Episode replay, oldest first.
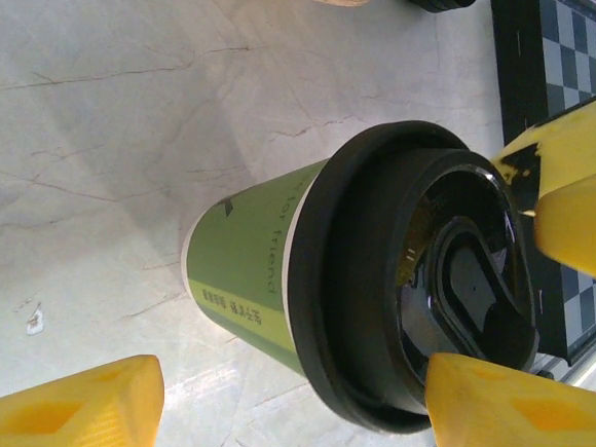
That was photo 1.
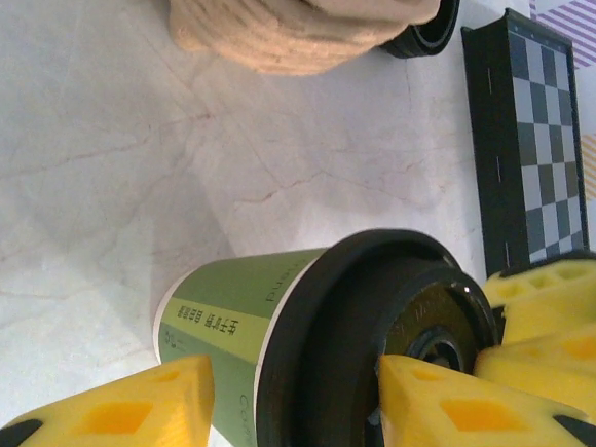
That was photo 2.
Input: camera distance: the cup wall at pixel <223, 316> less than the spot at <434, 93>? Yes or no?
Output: yes
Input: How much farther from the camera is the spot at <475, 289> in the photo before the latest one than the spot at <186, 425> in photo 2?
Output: 42 millimeters
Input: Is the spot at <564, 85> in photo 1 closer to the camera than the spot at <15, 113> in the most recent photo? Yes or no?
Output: no
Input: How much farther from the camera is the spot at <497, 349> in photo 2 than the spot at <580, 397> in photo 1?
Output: 53 millimeters
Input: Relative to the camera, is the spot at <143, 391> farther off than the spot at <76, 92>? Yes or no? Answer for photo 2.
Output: no
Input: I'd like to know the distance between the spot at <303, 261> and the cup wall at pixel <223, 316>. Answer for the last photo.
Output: 32 millimeters
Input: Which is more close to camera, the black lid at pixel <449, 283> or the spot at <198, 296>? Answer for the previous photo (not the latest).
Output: the black lid at pixel <449, 283>
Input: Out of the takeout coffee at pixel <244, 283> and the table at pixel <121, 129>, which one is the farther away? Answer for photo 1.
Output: the table
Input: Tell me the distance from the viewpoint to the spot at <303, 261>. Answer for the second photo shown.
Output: 124 millimeters
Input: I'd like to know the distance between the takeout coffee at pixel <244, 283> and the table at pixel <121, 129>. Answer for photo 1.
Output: 96 millimeters
